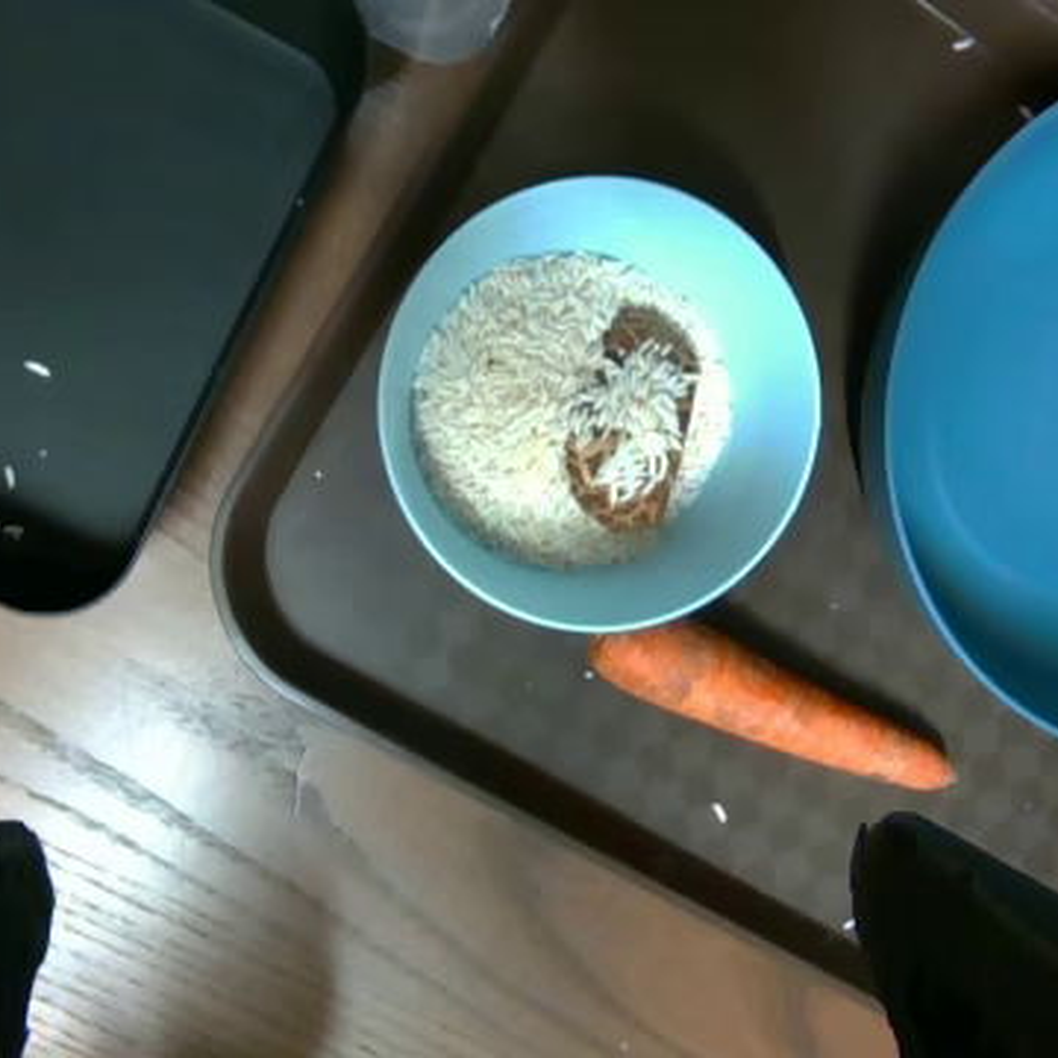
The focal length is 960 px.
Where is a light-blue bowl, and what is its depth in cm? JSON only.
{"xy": [627, 218], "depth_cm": 26.7}
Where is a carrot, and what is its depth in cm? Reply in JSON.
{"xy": [677, 662], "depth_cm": 28.0}
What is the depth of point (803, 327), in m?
0.258
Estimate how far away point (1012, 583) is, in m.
0.317
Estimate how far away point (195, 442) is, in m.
0.291
